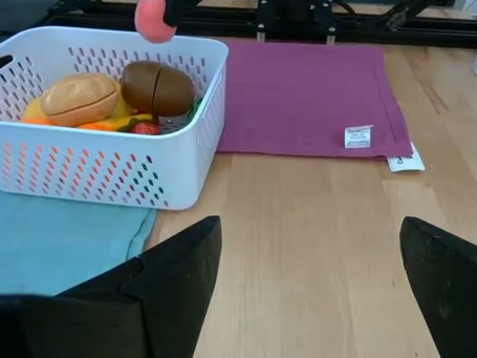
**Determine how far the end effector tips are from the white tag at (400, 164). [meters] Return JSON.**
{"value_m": 0.239}

